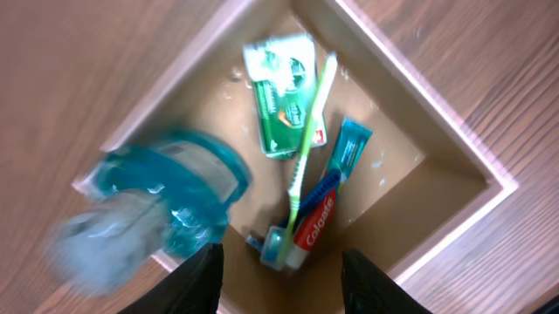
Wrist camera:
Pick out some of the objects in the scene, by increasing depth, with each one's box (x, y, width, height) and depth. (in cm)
blue plastic bottle: [93, 130, 159, 128]; 17.3 cm
green card pack: [244, 33, 83, 126]; 22.6 cm
cardboard box: [102, 0, 415, 314]; 24.4 cm
green toothbrush: [278, 52, 60, 213]; 24.7 cm
red Colgate toothpaste tube: [286, 119, 86, 151]; 25.2 cm

